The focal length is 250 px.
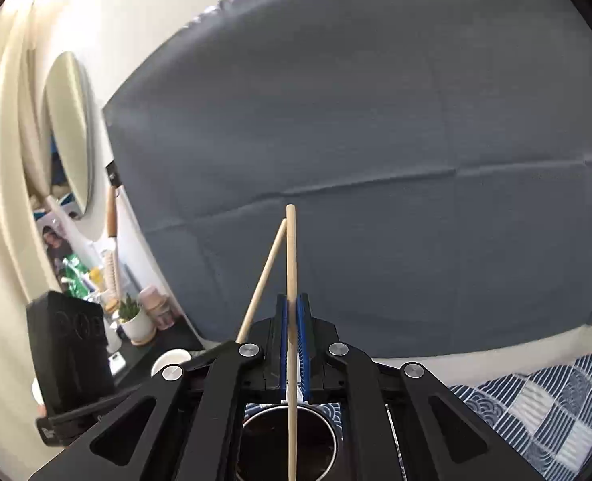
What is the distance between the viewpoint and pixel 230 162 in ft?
1.031

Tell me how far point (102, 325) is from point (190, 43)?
376 millimetres

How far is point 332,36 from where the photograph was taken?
19.8cm

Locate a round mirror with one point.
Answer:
(70,134)

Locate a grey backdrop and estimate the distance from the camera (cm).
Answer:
(366,153), 24.7 cm

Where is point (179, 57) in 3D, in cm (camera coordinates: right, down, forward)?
(-17.2, -27.7, 26.4)

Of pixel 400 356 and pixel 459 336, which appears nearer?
pixel 459 336

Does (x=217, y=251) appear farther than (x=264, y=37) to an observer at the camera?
Yes

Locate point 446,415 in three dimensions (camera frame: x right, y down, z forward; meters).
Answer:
(0.044, 0.049, 0.047)

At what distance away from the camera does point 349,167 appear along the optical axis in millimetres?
261

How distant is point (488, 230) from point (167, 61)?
1.666 feet

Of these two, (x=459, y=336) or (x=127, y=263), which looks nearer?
(x=459, y=336)

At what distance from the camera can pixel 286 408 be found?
20.1 cm

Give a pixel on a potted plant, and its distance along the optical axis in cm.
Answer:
(134,323), 46.7 cm

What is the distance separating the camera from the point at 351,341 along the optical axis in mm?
385

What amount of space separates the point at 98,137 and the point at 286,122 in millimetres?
493

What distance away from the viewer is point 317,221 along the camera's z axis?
306 mm

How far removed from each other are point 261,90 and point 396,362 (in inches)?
18.20

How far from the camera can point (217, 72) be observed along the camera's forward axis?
10.28 inches

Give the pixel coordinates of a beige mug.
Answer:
(169,359)

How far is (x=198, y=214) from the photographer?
0.380 m
